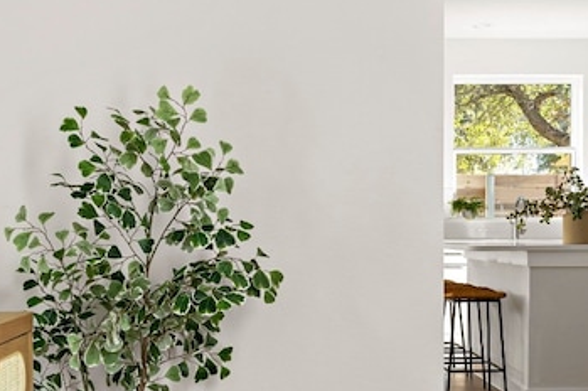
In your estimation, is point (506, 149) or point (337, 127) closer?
point (337, 127)

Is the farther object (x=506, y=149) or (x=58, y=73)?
(x=506, y=149)

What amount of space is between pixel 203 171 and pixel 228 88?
274 millimetres

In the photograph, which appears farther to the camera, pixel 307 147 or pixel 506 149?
pixel 506 149

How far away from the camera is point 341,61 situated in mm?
2618

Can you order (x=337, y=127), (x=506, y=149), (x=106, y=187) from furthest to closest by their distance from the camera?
(x=506, y=149), (x=337, y=127), (x=106, y=187)

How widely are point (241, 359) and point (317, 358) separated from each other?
0.79 ft

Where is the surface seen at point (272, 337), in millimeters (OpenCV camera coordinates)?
(-70, 454, 2583)

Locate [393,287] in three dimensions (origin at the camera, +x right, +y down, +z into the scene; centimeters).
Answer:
(31, 29, 260)

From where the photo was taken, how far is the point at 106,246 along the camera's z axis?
99.4 inches

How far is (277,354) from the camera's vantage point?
2581 millimetres

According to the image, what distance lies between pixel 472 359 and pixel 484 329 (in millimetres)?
257

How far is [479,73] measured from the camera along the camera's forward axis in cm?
802

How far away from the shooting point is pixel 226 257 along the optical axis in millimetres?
2565

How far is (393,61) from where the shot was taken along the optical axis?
8.59 feet

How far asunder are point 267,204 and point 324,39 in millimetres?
552

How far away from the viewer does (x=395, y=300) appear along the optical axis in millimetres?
2596

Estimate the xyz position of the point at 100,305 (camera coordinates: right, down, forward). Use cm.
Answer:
(-60, 34, 249)

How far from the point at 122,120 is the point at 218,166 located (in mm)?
396

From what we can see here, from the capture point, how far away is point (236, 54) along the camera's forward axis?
8.59 ft

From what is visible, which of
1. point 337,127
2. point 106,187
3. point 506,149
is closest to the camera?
point 106,187

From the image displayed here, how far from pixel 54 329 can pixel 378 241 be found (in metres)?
1.03

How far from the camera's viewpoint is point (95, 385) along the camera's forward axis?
254 cm
